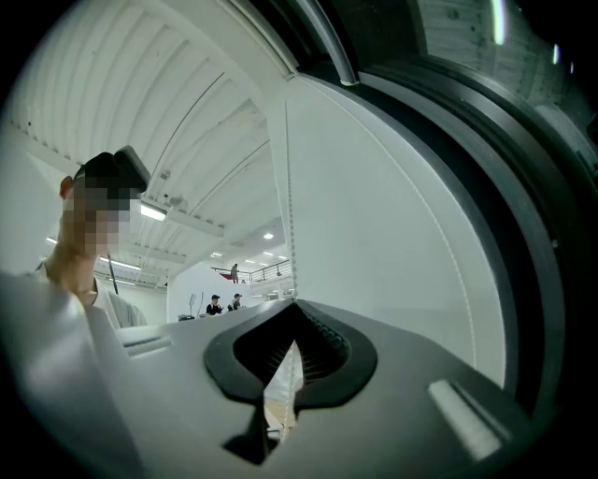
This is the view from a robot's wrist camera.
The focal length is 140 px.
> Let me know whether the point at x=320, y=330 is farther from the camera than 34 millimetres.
Yes
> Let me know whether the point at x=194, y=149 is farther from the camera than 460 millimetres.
Yes
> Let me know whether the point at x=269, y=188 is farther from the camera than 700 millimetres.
Yes
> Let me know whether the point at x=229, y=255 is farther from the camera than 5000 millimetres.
No
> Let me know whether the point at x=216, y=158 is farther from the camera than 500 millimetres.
Yes
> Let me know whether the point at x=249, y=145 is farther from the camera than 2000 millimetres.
No
